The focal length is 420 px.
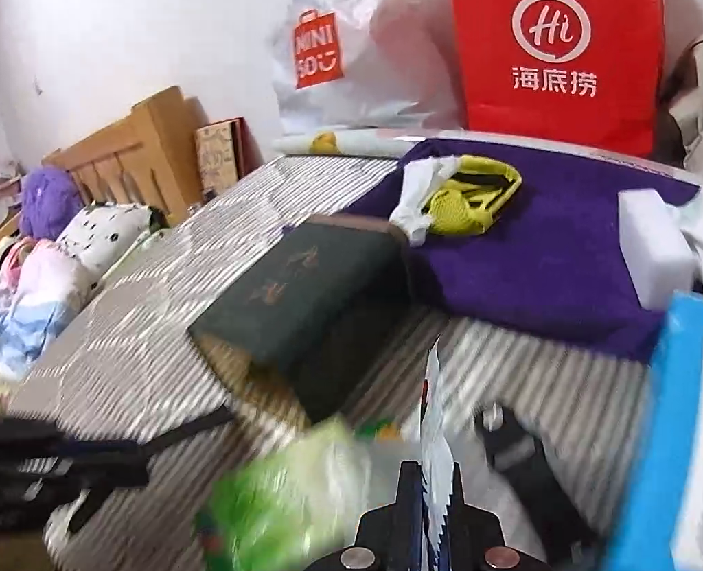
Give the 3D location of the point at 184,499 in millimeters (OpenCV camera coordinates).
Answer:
(-101, 115, 207)

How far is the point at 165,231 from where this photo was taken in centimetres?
113.5

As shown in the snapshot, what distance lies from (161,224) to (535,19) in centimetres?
111.2

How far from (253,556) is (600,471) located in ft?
0.542

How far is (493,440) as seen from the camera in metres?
0.185

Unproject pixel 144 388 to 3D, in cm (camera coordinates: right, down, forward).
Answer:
(-16.2, 7.0, 29.1)

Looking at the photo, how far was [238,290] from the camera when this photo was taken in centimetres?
23.4

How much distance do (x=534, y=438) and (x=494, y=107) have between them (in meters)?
0.413

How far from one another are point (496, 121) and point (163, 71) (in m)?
0.884

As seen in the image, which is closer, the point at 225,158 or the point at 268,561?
the point at 268,561

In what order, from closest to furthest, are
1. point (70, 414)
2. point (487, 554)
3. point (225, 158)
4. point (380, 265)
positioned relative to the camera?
point (487, 554) < point (380, 265) < point (70, 414) < point (225, 158)

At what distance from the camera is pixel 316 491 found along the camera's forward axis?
6.34 inches

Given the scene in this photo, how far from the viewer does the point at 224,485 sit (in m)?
0.177

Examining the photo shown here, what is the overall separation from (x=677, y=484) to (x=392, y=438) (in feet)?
0.442

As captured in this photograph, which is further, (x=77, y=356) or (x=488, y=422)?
(x=77, y=356)

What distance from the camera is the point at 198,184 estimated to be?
992mm

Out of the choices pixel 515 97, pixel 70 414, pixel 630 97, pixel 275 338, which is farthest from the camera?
pixel 515 97

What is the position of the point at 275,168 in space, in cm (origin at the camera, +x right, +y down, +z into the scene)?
(-11.0, -16.7, 57.7)

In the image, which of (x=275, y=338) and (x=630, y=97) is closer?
(x=275, y=338)

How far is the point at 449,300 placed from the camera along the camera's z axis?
0.842 ft

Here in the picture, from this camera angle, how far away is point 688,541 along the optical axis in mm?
79

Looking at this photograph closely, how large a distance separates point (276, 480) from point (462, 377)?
0.117 m

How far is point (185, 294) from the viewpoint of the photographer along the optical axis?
0.381m
